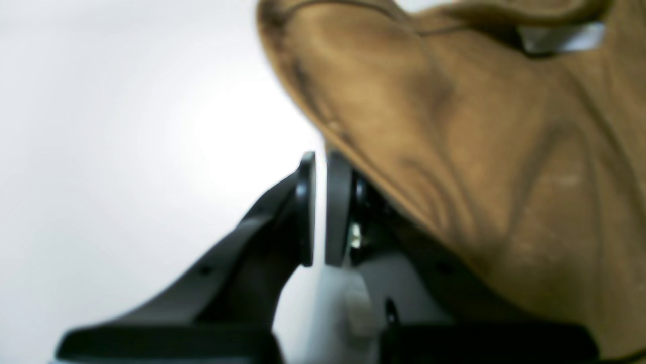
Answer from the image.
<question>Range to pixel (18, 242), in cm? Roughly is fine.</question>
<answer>Maybe 16 centimeters.</answer>
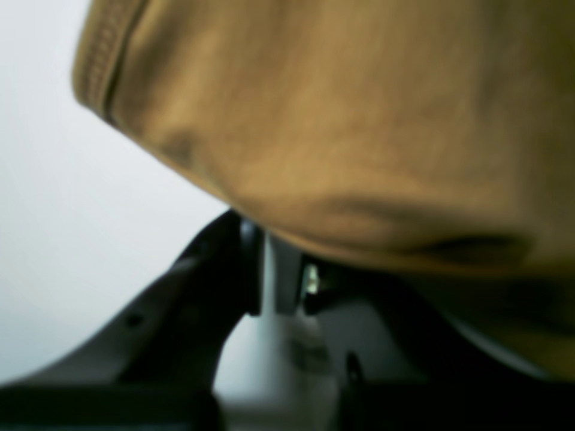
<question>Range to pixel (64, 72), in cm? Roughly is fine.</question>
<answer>Maybe 11 centimeters.</answer>
